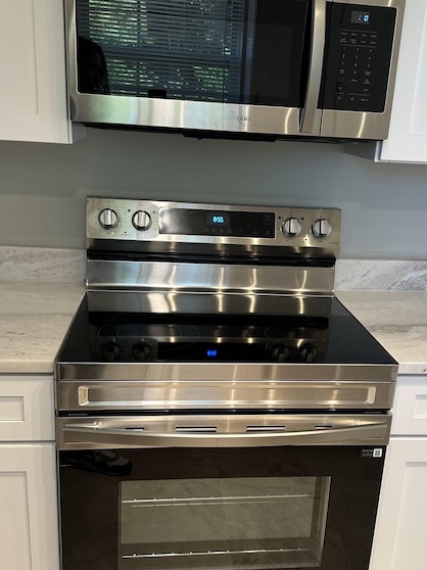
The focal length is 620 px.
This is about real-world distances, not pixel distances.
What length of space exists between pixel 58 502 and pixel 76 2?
1154 millimetres

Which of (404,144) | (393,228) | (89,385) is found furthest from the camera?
(393,228)

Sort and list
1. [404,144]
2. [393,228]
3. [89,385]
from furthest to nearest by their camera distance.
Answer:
[393,228] > [404,144] > [89,385]

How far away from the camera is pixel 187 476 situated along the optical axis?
1.45 metres

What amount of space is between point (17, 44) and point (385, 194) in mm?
1152

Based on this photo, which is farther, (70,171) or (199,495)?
(70,171)

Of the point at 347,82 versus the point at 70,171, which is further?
the point at 70,171

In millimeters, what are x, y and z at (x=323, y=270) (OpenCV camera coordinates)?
(339, -45, 1915)

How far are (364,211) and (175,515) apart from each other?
3.62ft

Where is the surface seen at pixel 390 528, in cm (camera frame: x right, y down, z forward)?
(47, 65, 160)

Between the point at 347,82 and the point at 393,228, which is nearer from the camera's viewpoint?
the point at 347,82

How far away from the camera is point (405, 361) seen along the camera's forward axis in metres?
1.47

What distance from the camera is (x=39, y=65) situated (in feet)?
5.05

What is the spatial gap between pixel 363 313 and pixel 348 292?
214mm

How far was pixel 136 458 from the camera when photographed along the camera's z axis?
1.42 meters

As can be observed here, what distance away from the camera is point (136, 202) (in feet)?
6.00

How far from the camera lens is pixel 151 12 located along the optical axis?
1.46 meters

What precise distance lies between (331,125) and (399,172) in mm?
519

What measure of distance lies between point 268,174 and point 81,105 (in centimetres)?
64

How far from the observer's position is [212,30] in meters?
1.49

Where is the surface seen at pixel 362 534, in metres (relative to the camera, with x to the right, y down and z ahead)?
(0.38, 0.64, 1.56)

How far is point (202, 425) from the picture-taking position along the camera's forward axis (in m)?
1.41

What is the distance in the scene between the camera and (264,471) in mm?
1470
